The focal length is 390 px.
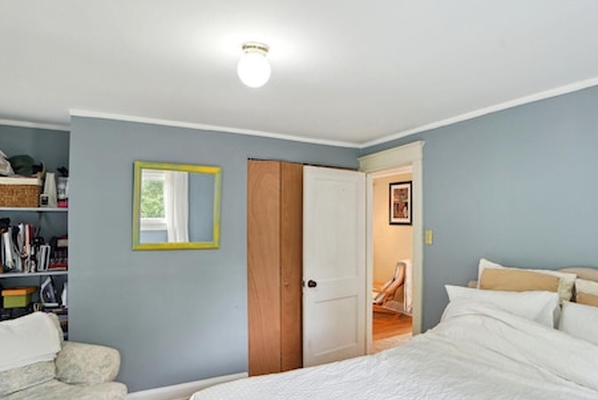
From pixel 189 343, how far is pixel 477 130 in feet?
9.55

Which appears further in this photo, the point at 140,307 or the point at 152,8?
the point at 140,307

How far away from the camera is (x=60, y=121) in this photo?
11.4 ft

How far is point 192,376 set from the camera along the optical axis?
3.33 metres

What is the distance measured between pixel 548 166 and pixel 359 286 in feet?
6.93

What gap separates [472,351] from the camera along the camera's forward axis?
6.54 ft

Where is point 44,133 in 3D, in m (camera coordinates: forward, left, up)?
(3.61, 2.18, 0.56)

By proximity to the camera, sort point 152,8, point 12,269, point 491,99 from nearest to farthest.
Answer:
1. point 152,8
2. point 491,99
3. point 12,269

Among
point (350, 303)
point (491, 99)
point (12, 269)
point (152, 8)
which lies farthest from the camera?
point (350, 303)

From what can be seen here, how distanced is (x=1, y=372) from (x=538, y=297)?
311cm

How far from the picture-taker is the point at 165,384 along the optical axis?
3.25 m

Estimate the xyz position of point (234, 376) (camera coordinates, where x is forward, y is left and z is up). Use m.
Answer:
(3.48, 0.57, -1.60)

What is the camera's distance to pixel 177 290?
3.33 m

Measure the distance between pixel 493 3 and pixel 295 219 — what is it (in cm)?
270

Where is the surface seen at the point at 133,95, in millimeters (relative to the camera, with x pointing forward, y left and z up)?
(2706, 1074, 683)

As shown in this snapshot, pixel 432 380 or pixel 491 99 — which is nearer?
pixel 432 380

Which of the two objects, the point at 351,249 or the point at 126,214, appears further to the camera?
the point at 351,249

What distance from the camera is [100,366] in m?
2.55

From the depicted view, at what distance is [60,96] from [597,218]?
3.45 m

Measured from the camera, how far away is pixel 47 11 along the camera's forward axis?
5.44 ft

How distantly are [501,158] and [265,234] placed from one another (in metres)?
2.14

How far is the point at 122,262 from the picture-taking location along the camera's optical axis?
10.4 feet

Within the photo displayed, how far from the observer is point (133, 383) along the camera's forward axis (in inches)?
125
